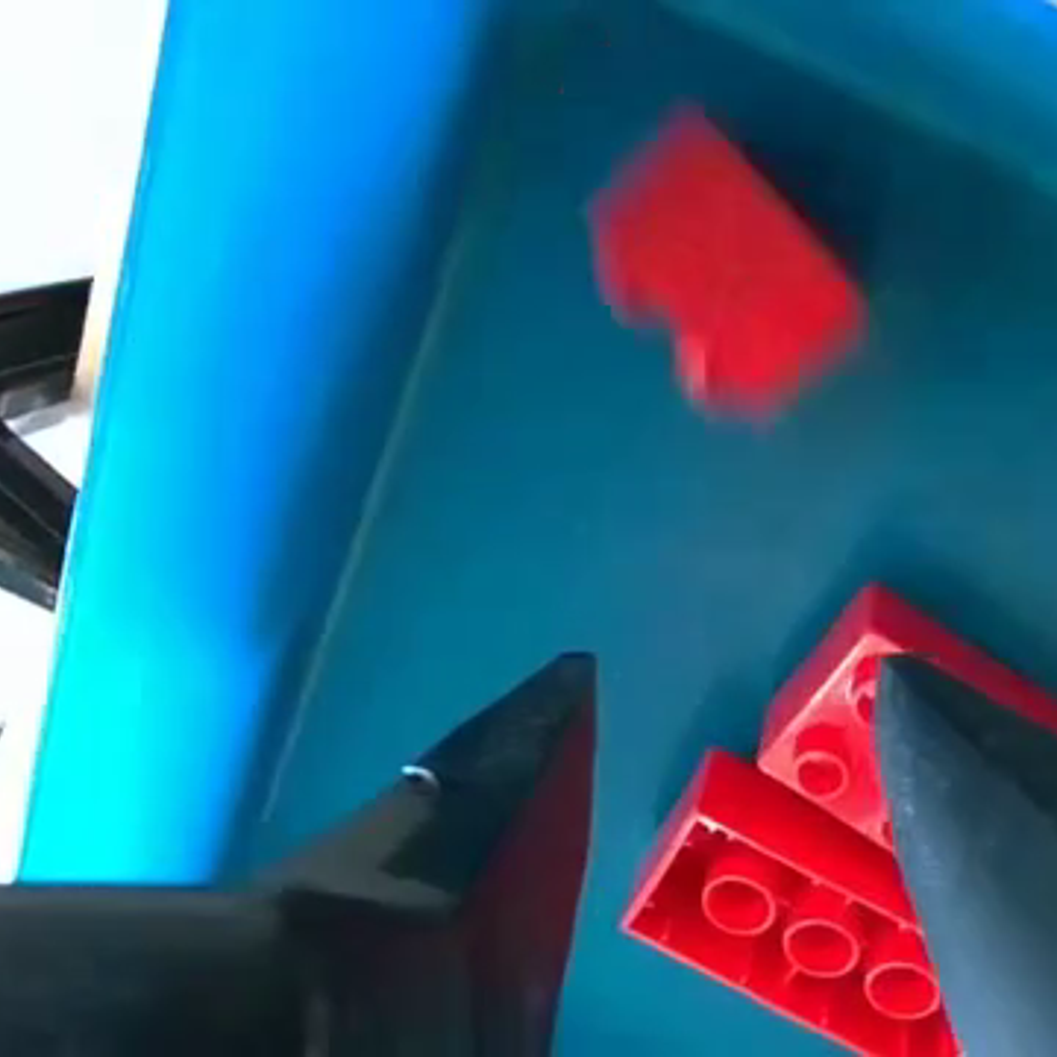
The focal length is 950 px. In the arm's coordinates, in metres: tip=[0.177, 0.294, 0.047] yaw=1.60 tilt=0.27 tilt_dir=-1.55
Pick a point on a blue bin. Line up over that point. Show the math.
Blue bin: pixel (418, 494)
Spot straight below the gripper: (816, 536)
Offset right in the image ≈ -0.073 m
Offset up in the image ≈ 0.003 m
Image right, in the arm's axes = (cos(yaw), sin(yaw)) = (cos(1.60), sin(1.60)) = (-0.029, 1.000)
Image up, in the arm's axes = (-sin(yaw), cos(yaw)) = (-1.000, -0.029)
Move = offset right * image right + offset up * image up = -0.073 * (-0.029, 1.000) + 0.003 * (-1.000, -0.029) = (-0.001, -0.073) m
Goal = tip + move = (0.177, 0.294) + (-0.001, -0.073) = (0.176, 0.221) m
Distance to move = sqrt((-0.001)^2 + (-0.073)^2) = 0.073 m
Lined up already (within 0.02 m)? 0.073 >= 0.02, so no
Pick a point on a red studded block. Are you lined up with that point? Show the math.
Red studded block: pixel (817, 729)
Spot straight below the gripper: (816, 536)
Offset right in the image ≈ 0.004 m
Offset up in the image ≈ -0.026 m
Image right, in the arm's axes = (cos(yaw), sin(yaw)) = (cos(1.60), sin(1.60)) = (-0.029, 1.000)
Image up, in the arm's axes = (-sin(yaw), cos(yaw)) = (-1.000, -0.029)
Move = offset right * image right + offset up * image up = 0.004 * (-0.029, 1.000) + (-0.026) * (-1.000, -0.029) = (0.026, 0.005) m
Goal = tip + move = (0.177, 0.294) + (0.026, 0.005) = (0.203, 0.299) m
Distance to move = sqrt(0.026^2 + 0.005^2) = 0.026 m
Lined up (within 0.02 m)? 0.026 >= 0.02, so no
